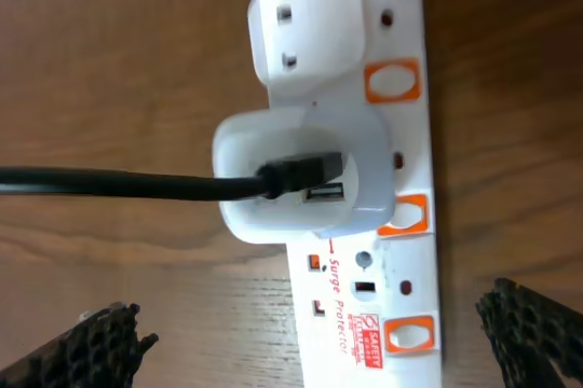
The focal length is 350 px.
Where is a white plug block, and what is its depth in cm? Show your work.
Position in the image: (306, 31)
Edge pixels: (252, 47), (364, 47)
Span in the image = 364 - 252 = 112 px
Physical span ≈ 4.7 cm
Distance from the camera = focal length * physical span / span in the image = 350 * 4.7 / 112 = 14.7 cm
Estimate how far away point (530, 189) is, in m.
0.151
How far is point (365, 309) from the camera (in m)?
0.157
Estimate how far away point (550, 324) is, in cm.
6.9
